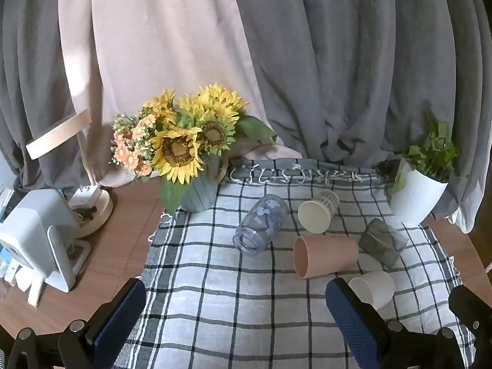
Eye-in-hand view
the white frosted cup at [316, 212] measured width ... 6.7 centimetres.
